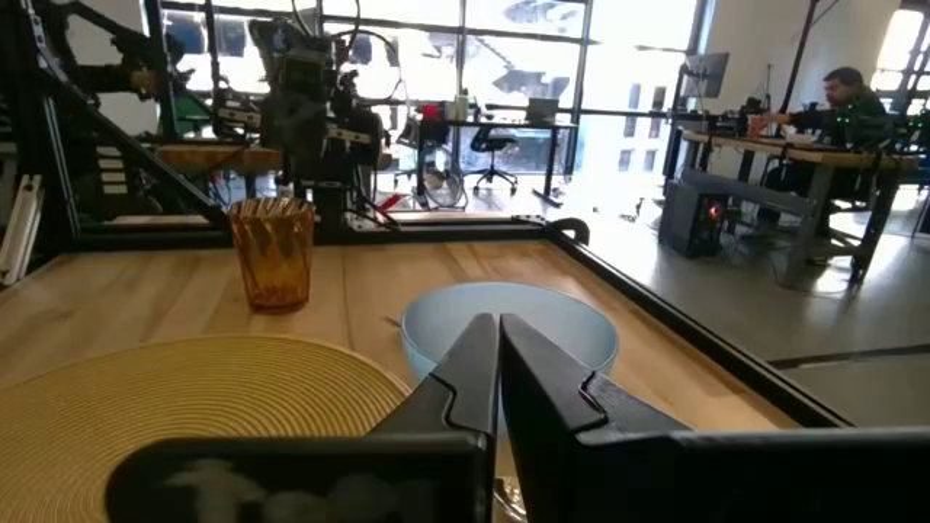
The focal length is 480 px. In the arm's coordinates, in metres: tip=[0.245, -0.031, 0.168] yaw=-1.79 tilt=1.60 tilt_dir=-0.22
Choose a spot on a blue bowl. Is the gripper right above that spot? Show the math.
Blue bowl: pixel (570, 321)
Spot straight below the gripper: below the image
Offset right in the image: about 0.091 m
Offset up in the image: about 0.286 m
Image right, in the arm's axes = (cos(yaw), sin(yaw)) = (cos(-1.79), sin(-1.79)) = (-0.217, -0.976)
Image up, in the arm's axes = (-sin(yaw), cos(yaw)) = (0.976, -0.217)
Move = offset right * image right + offset up * image up = 0.091 * (-0.217, -0.976) + 0.286 * (0.976, -0.217) = (0.259, -0.151) m
Target = tip + move = (0.245, -0.031) + (0.259, -0.151) = (0.504, -0.182) m
Length of the move = sqrt(0.259^2 + (-0.151)^2) = 0.300 m
Lined up (within 0.02 m)? 0.300 >= 0.02, so no
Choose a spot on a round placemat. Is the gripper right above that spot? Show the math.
Round placemat: pixel (243, 385)
Spot straight below the gripper: below the image
Offset right in the image: about -0.184 m
Offset up in the image: about 0.237 m
Image right, in the arm's axes = (cos(yaw), sin(yaw)) = (cos(-1.79), sin(-1.79)) = (-0.217, -0.976)
Image up, in the arm's axes = (-sin(yaw), cos(yaw)) = (0.976, -0.217)
Move = offset right * image right + offset up * image up = -0.184 * (-0.217, -0.976) + 0.237 * (0.976, -0.217) = (0.271, 0.128) m
Target = tip + move = (0.245, -0.031) + (0.271, 0.128) = (0.516, 0.097) m
Length of the move = sqrt(0.271^2 + 0.128^2) = 0.300 m
Lined up (within 0.02 m)? 0.300 >= 0.02, so no
